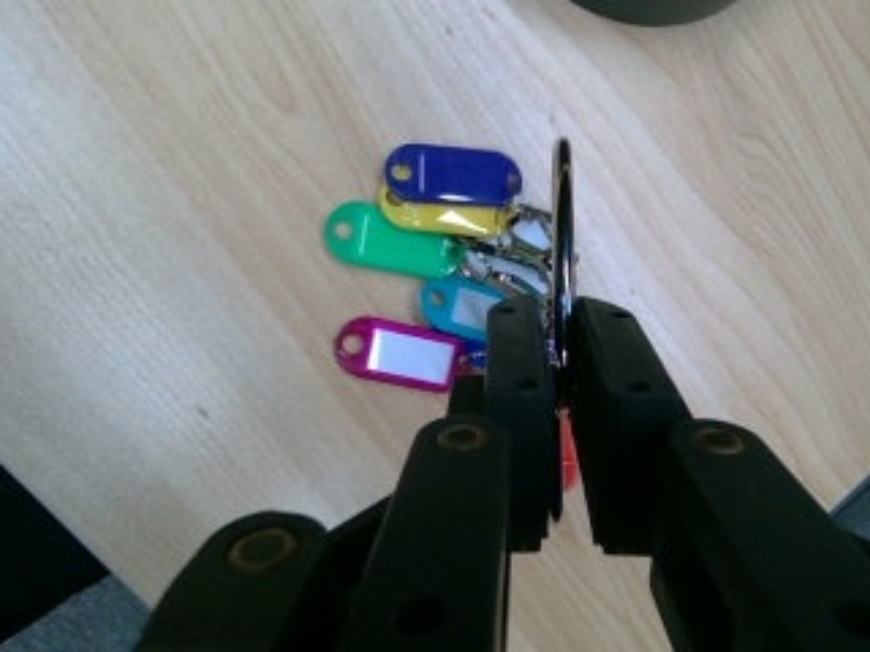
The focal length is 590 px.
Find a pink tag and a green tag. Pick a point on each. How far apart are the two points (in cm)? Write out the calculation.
Pink tag: at (390, 351), depth: about 20.4 cm
Green tag: at (371, 243), depth: about 20.2 cm
Gap in the image plane: about 3.8 cm
Depth gap = 20.4 - 20.2 = 0.2 cm
Total distance = sqrt(gap in the image plane^2 + depth gap^2) = sqrt(3.8^2 + 0.2^2) = 3.8 cm
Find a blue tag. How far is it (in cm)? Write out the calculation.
Position in the image: (433, 172)
Edges: (384, 172), (520, 177)
Size in pixels = sqrt((520 - 384)^2 + (177 - 172)^2) = 136 px
Physical size: about 4.8 cm
Distance from the camera = focal length * physical size / size in pixels = 590 * 4.8 / 136 = 20.8 cm
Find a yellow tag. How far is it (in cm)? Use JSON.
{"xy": [439, 218], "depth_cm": 20.3}
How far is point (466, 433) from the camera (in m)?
0.075
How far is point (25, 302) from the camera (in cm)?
17.7
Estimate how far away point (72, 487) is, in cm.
18.7
